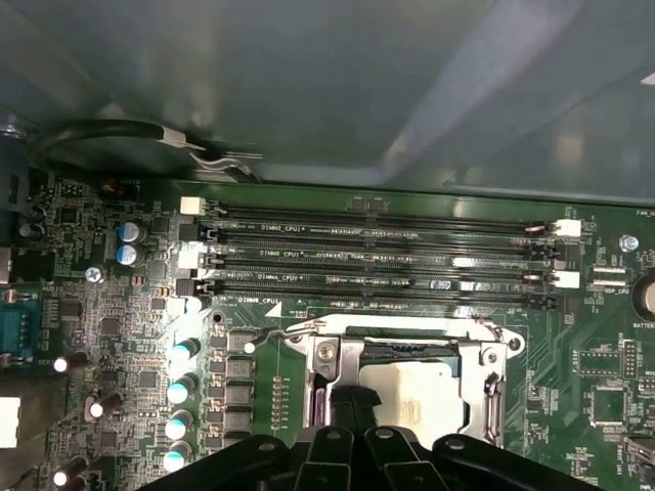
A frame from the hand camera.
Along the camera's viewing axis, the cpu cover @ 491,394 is 16.7cm out.
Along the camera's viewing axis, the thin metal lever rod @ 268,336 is 16.7cm out.
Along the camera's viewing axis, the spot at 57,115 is 10.6cm out.
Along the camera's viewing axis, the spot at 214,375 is 16.4cm out.
